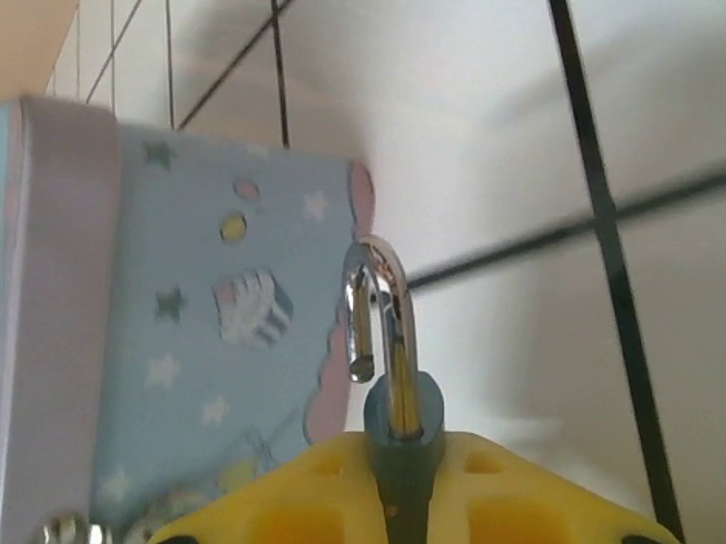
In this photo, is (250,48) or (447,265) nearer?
(447,265)

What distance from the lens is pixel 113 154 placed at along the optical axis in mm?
111

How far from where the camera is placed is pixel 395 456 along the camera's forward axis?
8.1 centimetres

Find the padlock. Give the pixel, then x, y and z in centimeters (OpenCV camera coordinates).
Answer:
(403,413), at (0.5, 1.9, 8.1)

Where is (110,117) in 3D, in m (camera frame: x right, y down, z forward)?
(-0.047, -0.029, 0.114)

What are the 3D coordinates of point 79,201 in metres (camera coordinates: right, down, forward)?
(-0.049, -0.012, 0.108)

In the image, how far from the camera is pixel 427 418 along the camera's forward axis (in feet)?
0.28

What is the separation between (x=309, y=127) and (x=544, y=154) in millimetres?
86

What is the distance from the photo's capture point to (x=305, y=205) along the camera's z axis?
0.452 feet

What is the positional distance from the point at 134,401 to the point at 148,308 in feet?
0.06

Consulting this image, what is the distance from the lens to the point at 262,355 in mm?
135

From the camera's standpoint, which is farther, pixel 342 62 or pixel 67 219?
pixel 342 62

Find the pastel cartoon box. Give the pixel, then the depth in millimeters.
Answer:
(164, 379), 123 millimeters

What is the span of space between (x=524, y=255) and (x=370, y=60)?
0.231 feet

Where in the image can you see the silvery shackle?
(379, 302)

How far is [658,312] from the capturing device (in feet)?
0.29

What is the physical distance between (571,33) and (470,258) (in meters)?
0.04

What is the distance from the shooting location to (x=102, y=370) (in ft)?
0.38

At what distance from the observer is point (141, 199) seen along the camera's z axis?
0.379 ft

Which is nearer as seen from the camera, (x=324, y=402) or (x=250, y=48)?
(x=324, y=402)
